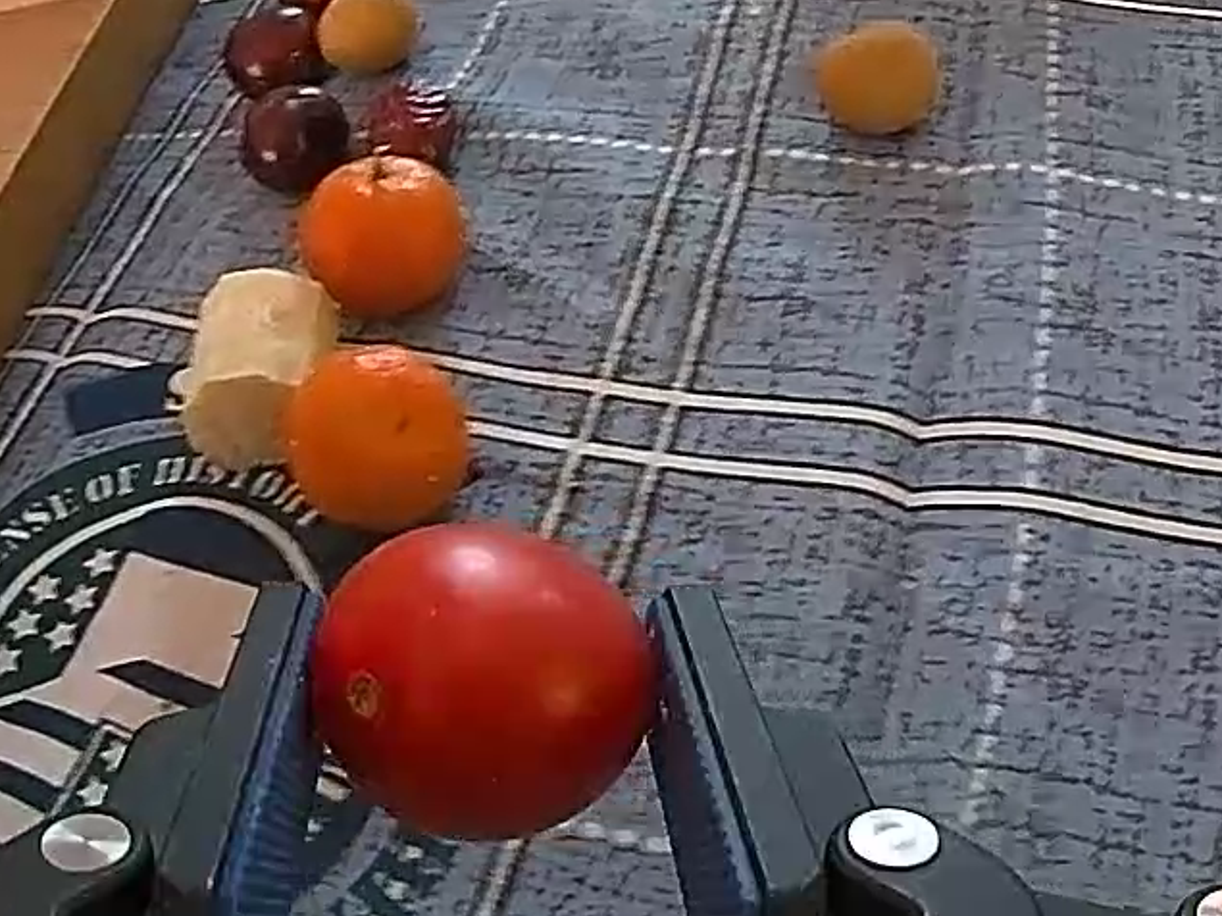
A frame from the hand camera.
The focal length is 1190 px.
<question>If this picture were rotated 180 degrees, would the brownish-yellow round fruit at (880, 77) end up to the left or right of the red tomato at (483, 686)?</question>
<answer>Left</answer>
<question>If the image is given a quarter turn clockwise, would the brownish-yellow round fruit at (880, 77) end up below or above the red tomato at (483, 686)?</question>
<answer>Below</answer>
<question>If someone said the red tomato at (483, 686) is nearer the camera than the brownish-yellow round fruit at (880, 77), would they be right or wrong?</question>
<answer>Right</answer>
